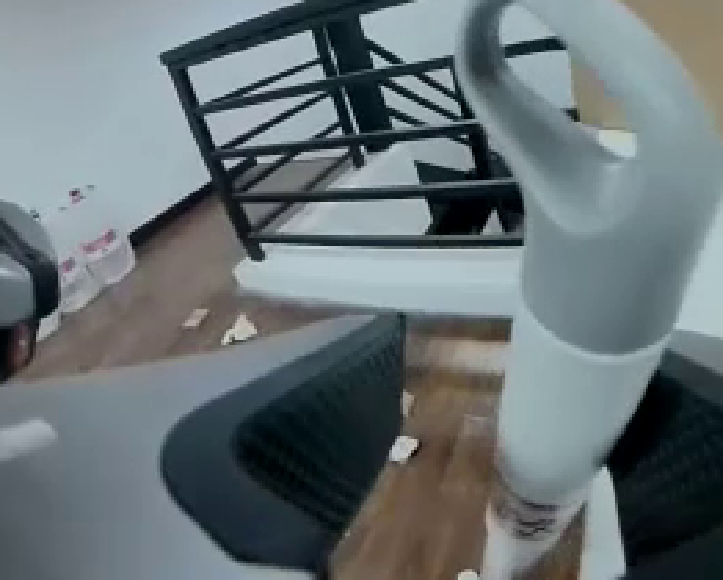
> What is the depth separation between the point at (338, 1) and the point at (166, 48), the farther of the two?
174 cm
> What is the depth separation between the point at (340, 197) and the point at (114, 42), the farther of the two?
96 cm
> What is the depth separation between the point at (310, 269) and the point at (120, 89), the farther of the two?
76 cm
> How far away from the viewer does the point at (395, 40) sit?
482 cm
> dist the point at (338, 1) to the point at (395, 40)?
469 cm
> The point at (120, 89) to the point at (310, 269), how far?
192 cm
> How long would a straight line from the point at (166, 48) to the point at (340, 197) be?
224 cm
